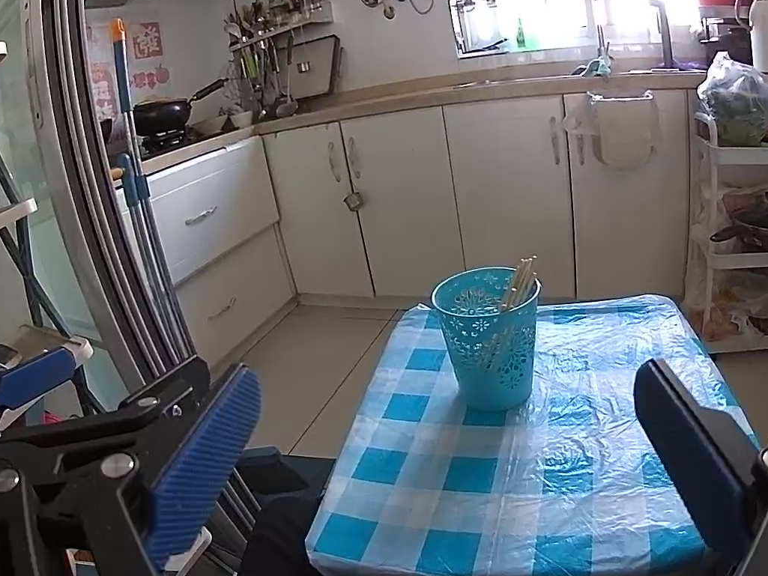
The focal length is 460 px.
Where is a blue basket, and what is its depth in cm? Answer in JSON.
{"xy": [491, 347], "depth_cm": 52.5}
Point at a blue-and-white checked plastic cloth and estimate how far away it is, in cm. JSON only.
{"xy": [537, 529], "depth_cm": 38.1}
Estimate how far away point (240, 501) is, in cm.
61.4
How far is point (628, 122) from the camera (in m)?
1.091
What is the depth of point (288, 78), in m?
1.888
